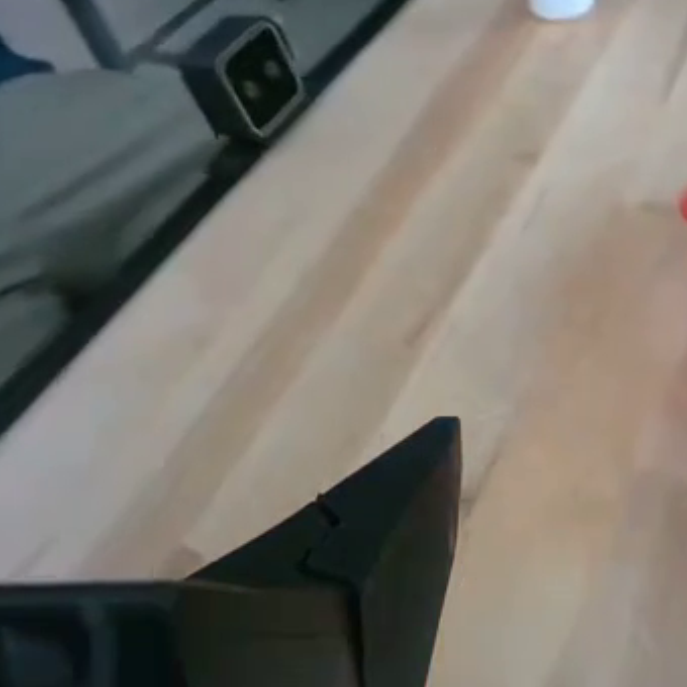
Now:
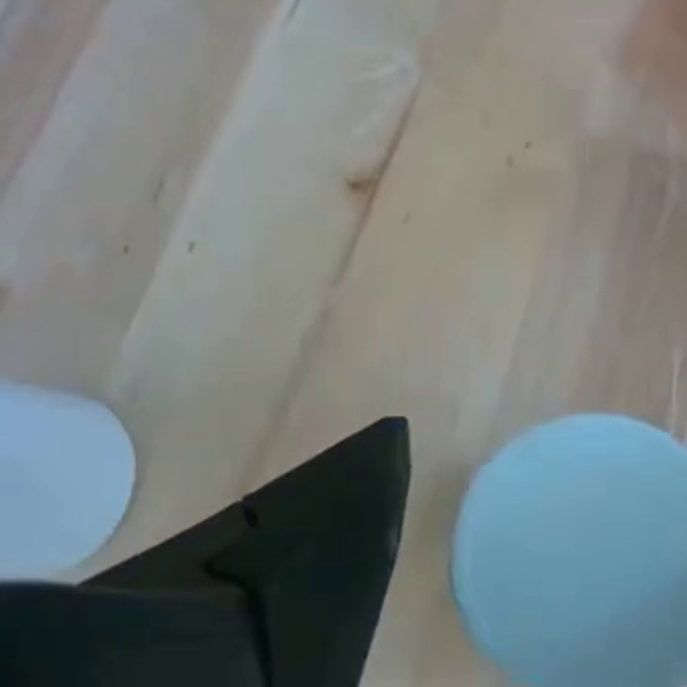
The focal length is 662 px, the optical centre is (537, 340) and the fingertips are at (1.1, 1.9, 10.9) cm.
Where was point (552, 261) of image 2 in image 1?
[601, 574]
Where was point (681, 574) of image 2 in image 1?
out of view
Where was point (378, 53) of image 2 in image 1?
[486, 402]
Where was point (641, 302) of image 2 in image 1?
[670, 614]
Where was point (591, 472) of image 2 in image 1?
out of view
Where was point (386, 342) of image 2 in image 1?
[465, 638]
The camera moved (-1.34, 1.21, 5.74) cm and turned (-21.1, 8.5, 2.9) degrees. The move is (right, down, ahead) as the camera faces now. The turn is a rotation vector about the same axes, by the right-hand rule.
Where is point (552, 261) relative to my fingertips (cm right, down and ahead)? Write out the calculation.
Match in image 1: (601, 574)
Lens distortion: small
Corrected for the turn = (601, 574) rotated by (21.1, -8.5, -2.9) degrees = (506, 320)
Parallax in y = 320 - 261 = 59 px
Pixels from centre = 320 - 340 = -20 px
Depth = (focal length * move down - pixels from centre * move ahead) / parallax = (662 * 1.21 - (-20) * 5.74) / 59 = (801.02 - (-114.8)) / 59 = 915.82 / 59 = 15.5 cm
Right of the camera = (x - centre x) * depth / focal length = (552 - 537) * 15.5 / 662 = 0.4 cm
Down from the camera = (y - centre y) * depth / focal length = (261 - 340) * 15.5 / 662 = -1.8 cm
From the fingertips = (right, down, depth) - fingertips = (0.4, -1.8, 15.5) - (1.1, 1.9, 10.9) = (-0.7, -3.7, 4.6) cm
Between the fingers? no
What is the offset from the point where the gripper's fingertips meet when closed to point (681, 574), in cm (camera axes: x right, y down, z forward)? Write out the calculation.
Match in image 1: out of view, so can't triangulate
Depth ~ 9.4 cm
Right of the camera = (x - centre x) * depth / focal length = (681 - 537) * 9.4 / 662 = 2.0 cm
Down from the camera = (y - centre y) * depth / focal length = (574 - 340) * 9.4 / 662 = 3.3 cm
From the fingertips = (right, down, depth) - fingertips = (2.0, 3.3, 9.4) - (1.1, 1.9, 10.9) = (0.9, 1.4, -1.5) cm
Between the fingers? yes
